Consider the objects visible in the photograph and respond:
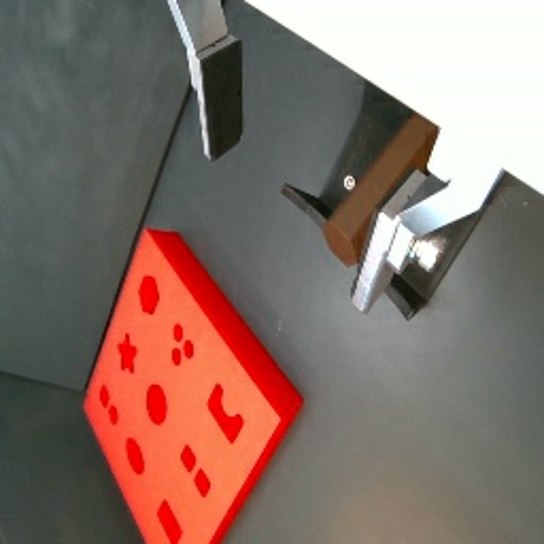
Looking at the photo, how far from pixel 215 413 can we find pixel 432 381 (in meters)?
0.207

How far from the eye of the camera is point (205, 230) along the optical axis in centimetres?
40.8

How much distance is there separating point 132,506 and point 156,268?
0.746ft

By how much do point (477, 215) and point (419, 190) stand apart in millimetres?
192

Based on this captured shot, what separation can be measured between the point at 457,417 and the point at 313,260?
16.0 cm

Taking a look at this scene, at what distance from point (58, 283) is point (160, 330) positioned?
205mm

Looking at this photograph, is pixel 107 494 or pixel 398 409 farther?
pixel 107 494

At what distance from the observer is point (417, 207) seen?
0.096 metres

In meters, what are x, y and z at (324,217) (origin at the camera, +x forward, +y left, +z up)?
(0.264, -0.046, 0.034)

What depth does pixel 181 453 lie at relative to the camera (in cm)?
36.5

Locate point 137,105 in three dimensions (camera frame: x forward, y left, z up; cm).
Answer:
(40.7, 15.8, 15.6)

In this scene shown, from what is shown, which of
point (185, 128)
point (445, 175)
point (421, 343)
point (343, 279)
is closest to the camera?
point (445, 175)

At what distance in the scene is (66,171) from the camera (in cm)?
42.2

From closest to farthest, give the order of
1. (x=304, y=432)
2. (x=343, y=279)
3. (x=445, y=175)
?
(x=445, y=175)
(x=343, y=279)
(x=304, y=432)

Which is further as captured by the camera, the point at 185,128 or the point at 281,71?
the point at 185,128

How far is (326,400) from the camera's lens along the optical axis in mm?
327

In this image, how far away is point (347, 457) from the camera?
1.037 feet

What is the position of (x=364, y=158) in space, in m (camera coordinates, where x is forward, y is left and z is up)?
(0.297, -0.088, 0.078)

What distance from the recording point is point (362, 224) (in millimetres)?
226

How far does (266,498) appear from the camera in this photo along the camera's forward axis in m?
0.365

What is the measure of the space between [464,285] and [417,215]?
0.666ft

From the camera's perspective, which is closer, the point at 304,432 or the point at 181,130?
the point at 304,432

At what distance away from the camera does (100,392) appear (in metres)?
0.447
